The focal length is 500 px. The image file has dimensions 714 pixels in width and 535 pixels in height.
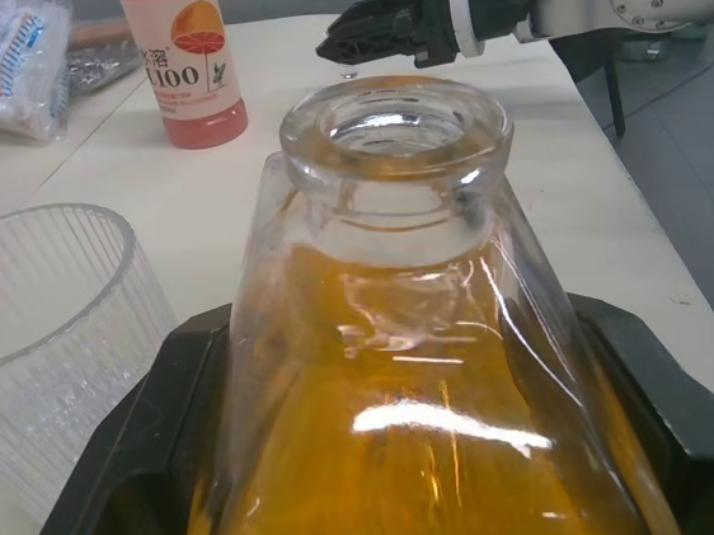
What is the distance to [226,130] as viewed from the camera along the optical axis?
0.363m

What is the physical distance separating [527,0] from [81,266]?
0.945 feet

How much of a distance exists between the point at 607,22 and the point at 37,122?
410mm

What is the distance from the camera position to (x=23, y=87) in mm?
377

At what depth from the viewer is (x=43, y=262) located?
153 mm

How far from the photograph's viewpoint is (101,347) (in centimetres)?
11.9

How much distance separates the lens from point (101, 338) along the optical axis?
0.389 feet

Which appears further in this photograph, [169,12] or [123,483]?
[169,12]

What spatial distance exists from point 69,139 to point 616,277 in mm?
406

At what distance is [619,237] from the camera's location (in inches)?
9.79

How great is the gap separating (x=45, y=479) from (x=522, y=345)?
5.11 inches

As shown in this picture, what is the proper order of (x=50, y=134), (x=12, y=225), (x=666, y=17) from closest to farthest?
(x=12, y=225)
(x=666, y=17)
(x=50, y=134)

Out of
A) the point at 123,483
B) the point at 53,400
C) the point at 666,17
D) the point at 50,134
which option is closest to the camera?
the point at 123,483

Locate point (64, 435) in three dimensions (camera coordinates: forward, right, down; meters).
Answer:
(0.122, -0.073, 0.042)

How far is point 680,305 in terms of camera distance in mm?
213

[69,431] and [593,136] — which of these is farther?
[593,136]

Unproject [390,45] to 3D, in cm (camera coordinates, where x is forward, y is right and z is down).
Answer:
(33.3, 2.2, -14.9)

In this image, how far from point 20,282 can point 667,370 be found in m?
0.169

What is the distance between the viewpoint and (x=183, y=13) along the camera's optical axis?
0.312 metres

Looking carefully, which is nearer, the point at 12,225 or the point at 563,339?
the point at 563,339

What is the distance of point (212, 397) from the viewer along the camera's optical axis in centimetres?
6.0

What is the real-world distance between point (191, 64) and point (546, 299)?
1.065ft

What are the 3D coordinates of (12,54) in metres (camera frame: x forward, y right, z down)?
(0.377, -0.270, -0.167)
